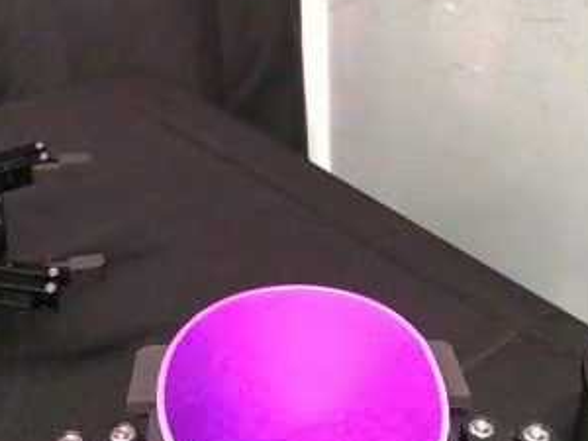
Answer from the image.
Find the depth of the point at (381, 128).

106.0 cm

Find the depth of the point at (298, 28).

105.4 cm

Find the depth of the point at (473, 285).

54.6 cm

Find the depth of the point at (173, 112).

80.9 cm

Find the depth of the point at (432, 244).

58.9 cm

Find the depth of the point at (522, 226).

90.1 cm

